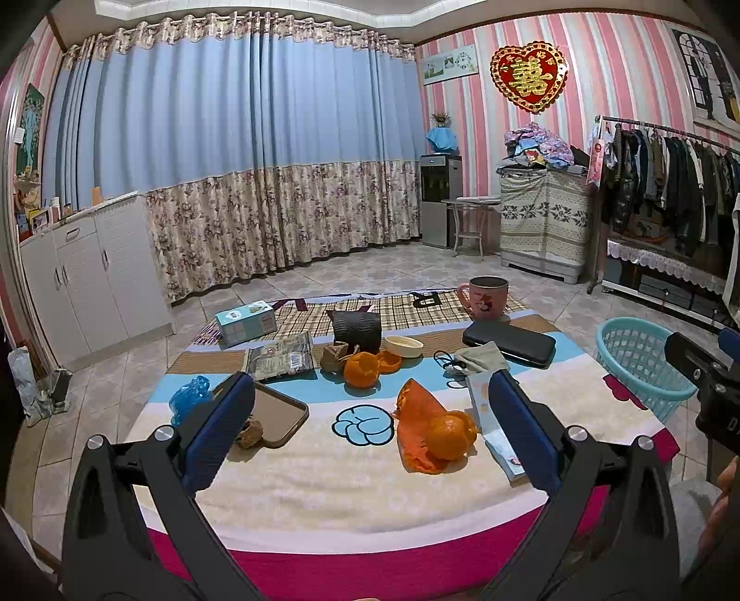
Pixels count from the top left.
Query: From the crumpled blue wrapper @ (188, 396), how far is the point at (281, 289)?
Result: 1.92 metres
Query: What is the distance between the camera and the crumpled blue wrapper @ (188, 396)?
Result: 0.28 metres
Query: Find the distance between the point at (532, 153) and the camera.
Result: 1.77 metres
Query: What's the distance to the point at (440, 303) from the camera position?
Result: 0.61 metres
Query: Give an estimate of the distance between the point at (341, 249) and the point at (440, 303).
Result: 2.39 metres
Query: How far would I have to move to get from the point at (532, 153) to the point at (345, 217) in a straight line?
Result: 1.87 metres
